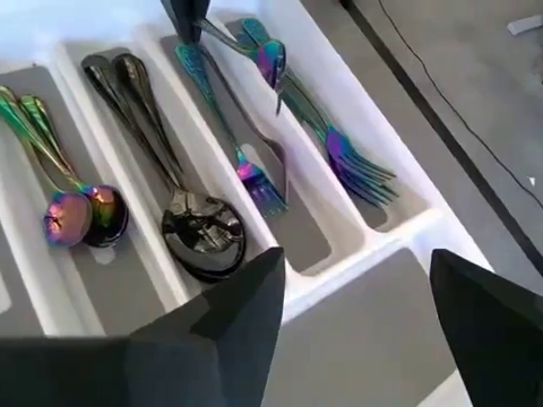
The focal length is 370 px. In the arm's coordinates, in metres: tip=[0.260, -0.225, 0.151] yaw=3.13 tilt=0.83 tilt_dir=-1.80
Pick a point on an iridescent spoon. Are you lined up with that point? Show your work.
Iridescent spoon: pixel (68, 215)
Spot straight below the gripper: (287, 326)
Offset right in the picture ≈ -0.143 m
Offset up in the picture ≈ 0.057 m
Picture right, in the arm's axes = (cos(yaw), sin(yaw)) = (cos(3.13), sin(3.13)) = (-1.000, 0.012)
Picture up, in the arm's axes = (-sin(yaw), cos(yaw)) = (-0.012, -1.000)
Move = offset right × picture right + offset up × picture up = -0.143 × (-1.000, 0.012) + 0.057 × (-0.012, -1.000) = (0.142, -0.059) m
Target = tip + move = (0.260, -0.225) + (0.142, -0.059) = (0.402, -0.284) m
Length of the move = √(0.142² + (-0.059)²) = 0.154 m
Lined up (within 0.02 m)? 0.154 ≥ 0.02, so no
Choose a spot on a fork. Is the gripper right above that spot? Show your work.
Fork: pixel (266, 197)
Spot straight below the gripper: (287, 326)
Offset right in the picture ≈ -0.022 m
Offset up in the picture ≈ 0.092 m
Picture right, in the arm's axes = (cos(yaw), sin(yaw)) = (cos(3.13), sin(3.13)) = (-1.000, 0.012)
Picture up, in the arm's axes = (-sin(yaw), cos(yaw)) = (-0.012, -1.000)
Move = offset right × picture right + offset up × picture up = -0.022 × (-1.000, 0.012) + 0.092 × (-0.012, -1.000) = (0.021, -0.092) m
Target = tip + move = (0.260, -0.225) + (0.021, -0.092) = (0.281, -0.317) m
Length of the move = √(0.021² + (-0.092)²) = 0.094 m
Lined up (within 0.02 m)? 0.094 ≥ 0.02, so no
